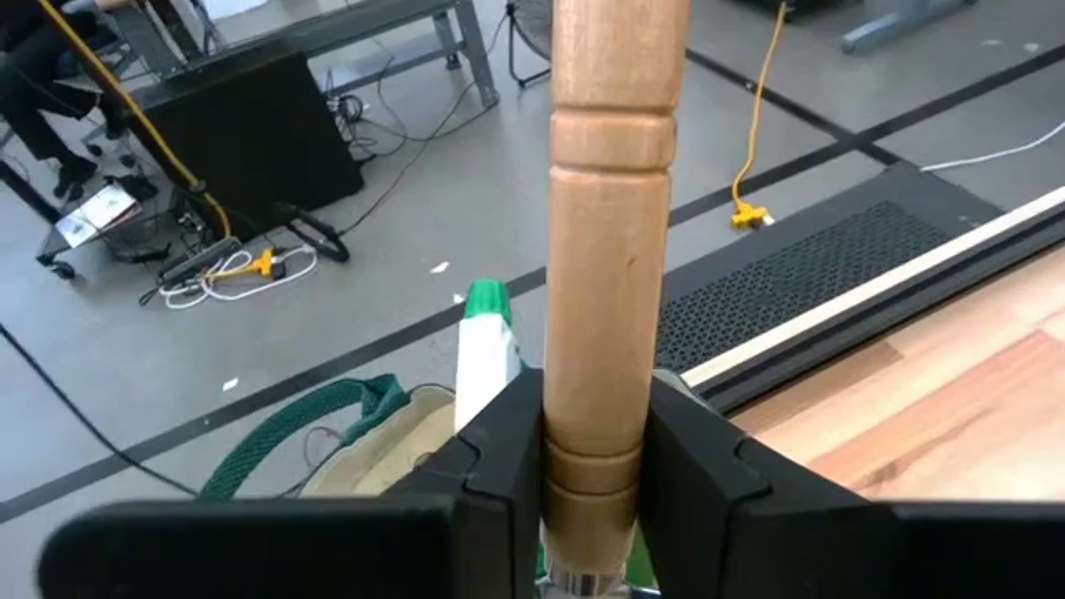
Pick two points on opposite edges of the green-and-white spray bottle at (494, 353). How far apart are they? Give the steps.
Actual size ~ 2.0 cm
Edges: (458, 353), (518, 353)
Apparent size = 518 - 458 = 60 px
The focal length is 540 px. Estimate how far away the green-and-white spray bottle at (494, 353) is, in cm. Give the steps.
Depth = focal length * actual size / apparent size = 540 * 2.0 / 60 = 18.0 cm
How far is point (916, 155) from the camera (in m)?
1.775
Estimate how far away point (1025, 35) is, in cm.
213.6
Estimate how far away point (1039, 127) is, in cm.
175.7
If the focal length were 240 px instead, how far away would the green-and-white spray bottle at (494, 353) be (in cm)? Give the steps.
Depth = focal length * actual size / apparent size = 240 * 2.0 / 60 = 8.0 cm
